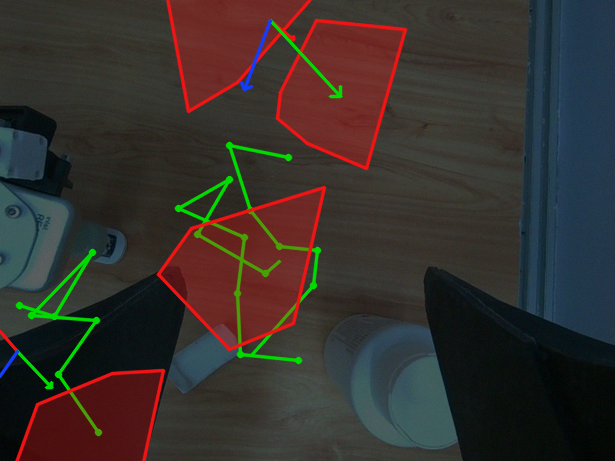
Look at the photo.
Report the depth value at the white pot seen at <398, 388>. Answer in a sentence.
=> From the lens, the white pot seen at <398, 388> is about 206mm away.
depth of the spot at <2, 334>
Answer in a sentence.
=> The z-distance from the camera to the spot at <2, 334> is 332mm.
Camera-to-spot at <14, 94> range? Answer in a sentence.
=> The spot at <14, 94> lies at roughly 362mm from the camera.
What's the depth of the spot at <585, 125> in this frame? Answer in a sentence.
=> The spot at <585, 125> is at a depth of 397mm.
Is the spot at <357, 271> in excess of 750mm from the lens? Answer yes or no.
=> no
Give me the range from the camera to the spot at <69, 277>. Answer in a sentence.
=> The distance from the camera to the spot at <69, 277> is 345mm.
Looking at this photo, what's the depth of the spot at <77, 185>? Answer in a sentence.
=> Along the camera's viewing axis, the spot at <77, 185> is 356mm out.
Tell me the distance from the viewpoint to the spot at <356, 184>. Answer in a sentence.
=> From the lens, the spot at <356, 184> is about 382mm away.
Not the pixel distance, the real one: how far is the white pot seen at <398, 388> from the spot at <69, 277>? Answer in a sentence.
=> The distance separating the white pot seen at <398, 388> and the spot at <69, 277> is roughly 285mm.
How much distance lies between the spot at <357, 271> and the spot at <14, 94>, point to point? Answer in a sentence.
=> Taking depth into account, the spot at <357, 271> and the spot at <14, 94> are 344mm apart.
